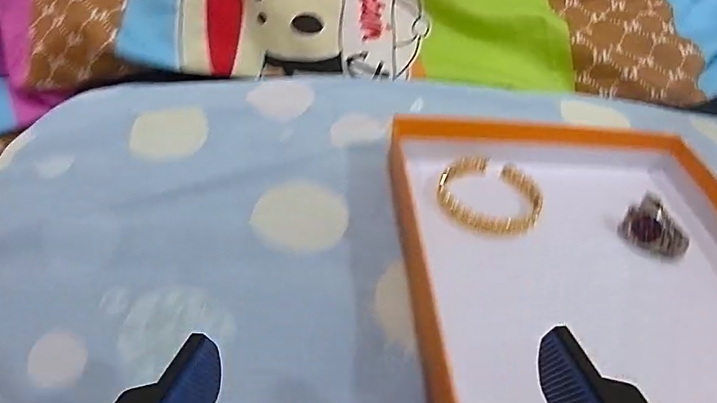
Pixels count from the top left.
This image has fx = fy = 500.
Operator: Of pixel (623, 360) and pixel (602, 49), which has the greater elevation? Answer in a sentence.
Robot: The one that's higher is pixel (602, 49).
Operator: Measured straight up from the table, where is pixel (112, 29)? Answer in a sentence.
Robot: Pixel (112, 29) is 2.4 cm above the table.
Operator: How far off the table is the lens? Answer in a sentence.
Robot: The lens's height over the table is 17.9 cm.
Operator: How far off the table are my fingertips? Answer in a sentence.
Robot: The tool tip's height over the table is 6.7 cm.
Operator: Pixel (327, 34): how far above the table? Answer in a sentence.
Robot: Measured up from the table, pixel (327, 34) is at 1.7 cm.
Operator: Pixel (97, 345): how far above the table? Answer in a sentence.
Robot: Measured up from the table, pixel (97, 345) is at 0.0 cm.
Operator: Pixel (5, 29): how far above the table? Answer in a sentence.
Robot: Measured up from the table, pixel (5, 29) is at 2.9 cm.
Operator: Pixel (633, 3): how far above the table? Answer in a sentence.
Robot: Measured up from the table, pixel (633, 3) is at 6.2 cm.
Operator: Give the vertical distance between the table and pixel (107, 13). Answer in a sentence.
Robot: Relative to the table, the height of pixel (107, 13) is 3.4 cm.
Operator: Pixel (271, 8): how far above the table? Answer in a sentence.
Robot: Pixel (271, 8) is 3.8 cm above the table.
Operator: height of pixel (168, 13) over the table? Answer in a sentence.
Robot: Measured up from the table, pixel (168, 13) is at 3.0 cm.
